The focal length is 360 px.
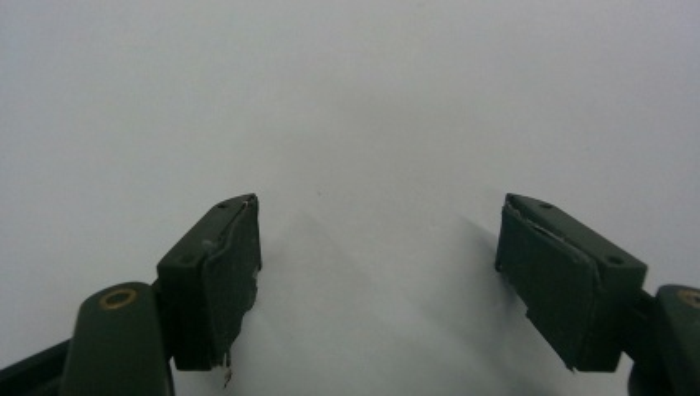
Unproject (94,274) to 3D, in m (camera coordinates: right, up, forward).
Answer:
(-0.083, -0.025, 0.115)

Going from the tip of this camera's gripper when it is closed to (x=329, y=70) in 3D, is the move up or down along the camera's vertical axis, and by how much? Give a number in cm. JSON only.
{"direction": "up", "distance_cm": 6.2}

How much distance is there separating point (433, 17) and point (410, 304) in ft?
0.456

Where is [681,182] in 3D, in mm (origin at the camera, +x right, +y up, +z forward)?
(125, 6, 134)

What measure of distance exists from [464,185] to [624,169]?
6.4cm

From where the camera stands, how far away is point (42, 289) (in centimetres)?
11.2

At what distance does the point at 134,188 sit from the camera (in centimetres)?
13.1

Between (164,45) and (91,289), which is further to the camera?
(164,45)

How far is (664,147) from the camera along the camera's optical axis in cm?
14.2

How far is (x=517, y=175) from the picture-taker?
0.440 ft

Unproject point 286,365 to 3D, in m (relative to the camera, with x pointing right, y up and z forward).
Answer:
(-0.018, -0.049, 0.105)

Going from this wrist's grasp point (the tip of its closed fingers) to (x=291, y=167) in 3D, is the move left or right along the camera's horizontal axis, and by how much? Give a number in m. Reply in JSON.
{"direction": "left", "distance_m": 0.030}

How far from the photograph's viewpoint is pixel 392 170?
13.4cm

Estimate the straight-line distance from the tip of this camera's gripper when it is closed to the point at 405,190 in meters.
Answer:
0.023

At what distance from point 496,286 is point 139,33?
0.188 metres

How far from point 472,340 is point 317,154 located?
8.3 centimetres

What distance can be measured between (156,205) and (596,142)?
17.1cm

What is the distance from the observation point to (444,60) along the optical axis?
0.161 m

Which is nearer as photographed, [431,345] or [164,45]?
[431,345]

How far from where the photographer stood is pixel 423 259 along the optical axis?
0.391 feet

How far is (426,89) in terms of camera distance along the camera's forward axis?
5.99 inches

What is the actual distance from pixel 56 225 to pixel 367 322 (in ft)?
0.366

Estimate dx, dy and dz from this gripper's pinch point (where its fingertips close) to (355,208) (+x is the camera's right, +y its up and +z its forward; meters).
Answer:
(-0.007, 0.003, 0.015)

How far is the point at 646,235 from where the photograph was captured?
12.4 centimetres
